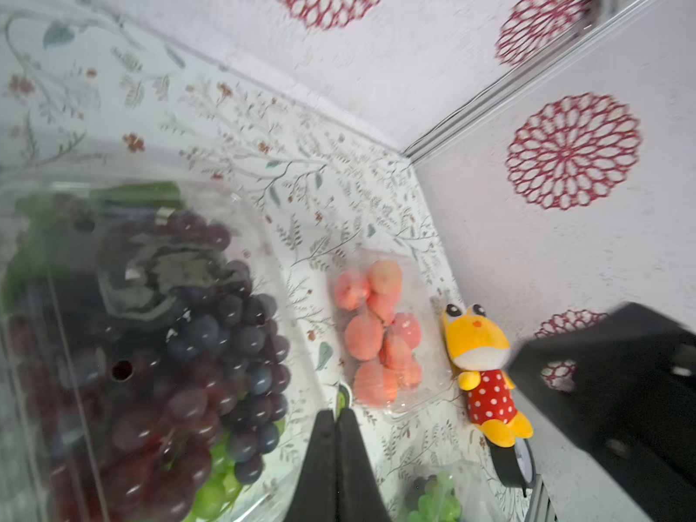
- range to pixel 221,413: 15.4 centimetres
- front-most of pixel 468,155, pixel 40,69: Pixel 40,69
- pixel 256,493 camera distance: 21.8 centimetres
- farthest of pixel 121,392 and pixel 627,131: Pixel 627,131
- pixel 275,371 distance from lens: 18.6 centimetres
